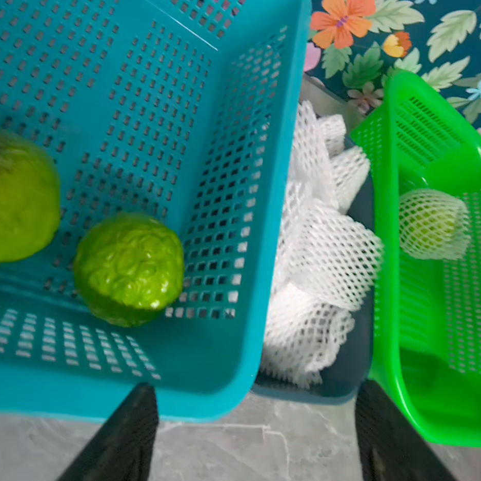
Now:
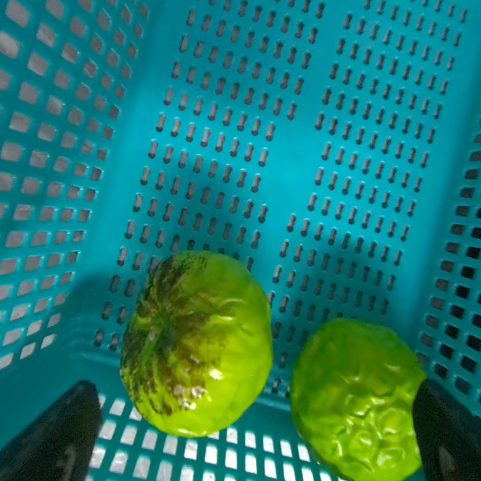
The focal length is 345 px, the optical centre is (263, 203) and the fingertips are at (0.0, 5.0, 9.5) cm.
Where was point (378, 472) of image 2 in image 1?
[139, 286]
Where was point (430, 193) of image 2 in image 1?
[190, 157]
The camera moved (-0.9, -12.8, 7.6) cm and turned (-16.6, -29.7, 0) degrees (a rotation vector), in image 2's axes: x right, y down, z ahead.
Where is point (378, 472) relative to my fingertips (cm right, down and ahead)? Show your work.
Same point in image 1: (139, 286)
Lens distortion: small
With the camera's turn undone = (139, 286) rotated by (16.6, 29.7, 0) degrees = (325, 181)
Shift in y = 181 - 472 = -291 px
Pixels from centre = 181 - 203 = -22 px
Depth = (focal length * move down - pixels from centre * move ahead) / shift = (345 * (-12.8) - (-22) * 7.6) / (-291) = (-4416 - (-167.2)) / (-291) = -4248.8 / (-291) = 14.6 cm
Right of the camera ≈ 4.9 cm
Down from the camera ≈ 10.7 cm
From the fingertips = (right, down, depth) - fingertips = (4.9, 10.7, 14.6) - (0.0, 5.0, 9.5) = (4.9, 5.7, 5.1) cm
Between the fingers? no
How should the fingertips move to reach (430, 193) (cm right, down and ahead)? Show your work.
Same point in image 1: (190, 157)
Lens distortion: small
With the camera's turn undone = (190, 157) rotated by (16.6, 29.7, 0) degrees = (377, 43)
Shift in y = 43 - 193 = -150 px
Pixels from centre = 43 - 203 = -160 px
Depth = (focal length * move down - pixels from centre * move ahead) / shift = (345 * (-12.8) - (-160) * 7.6) / (-150) = (-4416 - (-1216)) / (-150) = -3200 / (-150) = 21.3 cm
Right of the camera = (x - centre x) * depth / focal length = (430 - 263) * 21.3 / 345 = 10.3 cm
Down from the camera = (y - centre y) * depth / focal length = (193 - 203) * 21.3 / 345 = -0.6 cm
From the fingertips = (right, down, depth) - fingertips = (10.3, -0.6, 21.3) - (0.0, 5.0, 9.5) = (10.3, -5.6, 11.8) cm
Between the fingers? no
